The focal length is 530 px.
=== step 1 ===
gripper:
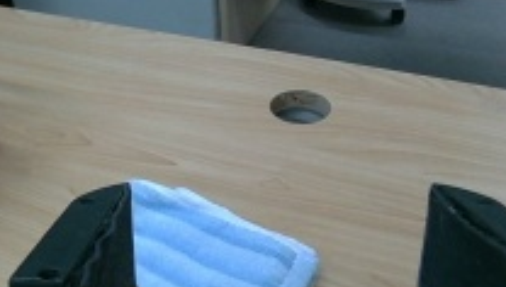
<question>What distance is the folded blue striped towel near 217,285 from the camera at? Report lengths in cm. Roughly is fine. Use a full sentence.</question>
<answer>From the viewpoint of this photo, the folded blue striped towel near 217,285 is 27 centimetres away.</answer>
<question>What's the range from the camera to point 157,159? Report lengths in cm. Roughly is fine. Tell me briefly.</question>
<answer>Point 157,159 lies at roughly 38 centimetres from the camera.</answer>
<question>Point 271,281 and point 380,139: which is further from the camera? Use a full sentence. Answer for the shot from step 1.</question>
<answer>Comparing how far point 271,281 and point 380,139 are from the camera, the farther is point 380,139.</answer>
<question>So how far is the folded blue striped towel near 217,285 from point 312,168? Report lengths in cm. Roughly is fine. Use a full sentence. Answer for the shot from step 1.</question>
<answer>The folded blue striped towel near 217,285 and point 312,168 are 13 centimetres apart.</answer>
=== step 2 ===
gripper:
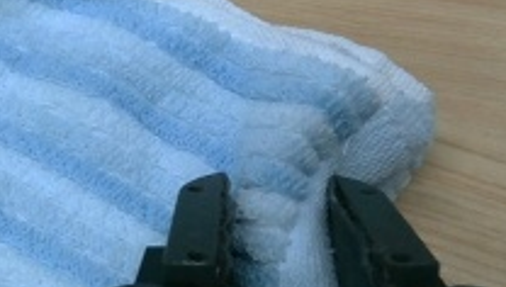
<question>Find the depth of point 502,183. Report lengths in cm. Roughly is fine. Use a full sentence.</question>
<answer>The estimated depth of point 502,183 from the camera is 12 centimetres.</answer>
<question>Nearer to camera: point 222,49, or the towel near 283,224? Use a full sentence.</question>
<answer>Of point 222,49 and the towel near 283,224, nearest the camera position is the towel near 283,224.</answer>
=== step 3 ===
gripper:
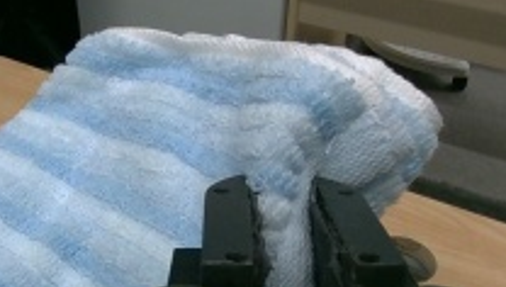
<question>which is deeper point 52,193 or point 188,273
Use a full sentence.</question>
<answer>Of point 52,193 and point 188,273, the one with the larger depth is point 52,193.</answer>
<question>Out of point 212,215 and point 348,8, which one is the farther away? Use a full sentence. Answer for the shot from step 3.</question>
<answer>Between point 212,215 and point 348,8, the one lying at greater depth is point 348,8.</answer>
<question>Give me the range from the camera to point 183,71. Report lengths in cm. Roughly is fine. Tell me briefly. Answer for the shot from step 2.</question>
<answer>Measured from the camera, point 183,71 is 10 centimetres away.</answer>
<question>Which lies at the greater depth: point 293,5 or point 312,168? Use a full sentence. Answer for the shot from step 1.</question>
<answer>Looking at point 293,5 and point 312,168, the one further back is point 293,5.</answer>
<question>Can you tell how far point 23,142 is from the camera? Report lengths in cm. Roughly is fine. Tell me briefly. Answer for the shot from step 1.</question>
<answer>The photo places point 23,142 at a depth of 40 centimetres.</answer>
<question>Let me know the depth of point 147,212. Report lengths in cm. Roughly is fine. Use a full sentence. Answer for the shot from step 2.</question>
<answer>The estimated depth of point 147,212 from the camera is 9 centimetres.</answer>
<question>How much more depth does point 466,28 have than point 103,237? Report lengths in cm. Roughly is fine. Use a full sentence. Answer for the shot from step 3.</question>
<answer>Measured from the camera, point 466,28 sits behind point 103,237 by 117 centimetres.</answer>
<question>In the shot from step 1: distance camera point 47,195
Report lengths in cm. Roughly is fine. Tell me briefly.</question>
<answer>Point 47,195 sits 35 centimetres from the camera.</answer>
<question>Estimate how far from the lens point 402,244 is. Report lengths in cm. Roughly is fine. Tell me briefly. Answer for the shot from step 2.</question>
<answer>In camera coordinates, point 402,244 has a depth of 7 centimetres.</answer>
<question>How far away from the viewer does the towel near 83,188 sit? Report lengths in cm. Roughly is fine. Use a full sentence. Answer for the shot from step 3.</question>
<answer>The towel near 83,188 has a depth from the camera of 13 centimetres.</answer>
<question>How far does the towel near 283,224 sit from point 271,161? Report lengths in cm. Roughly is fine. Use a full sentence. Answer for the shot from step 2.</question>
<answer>Measured point to point, point 271,161 and the towel near 283,224 are 1 centimetre apart.</answer>
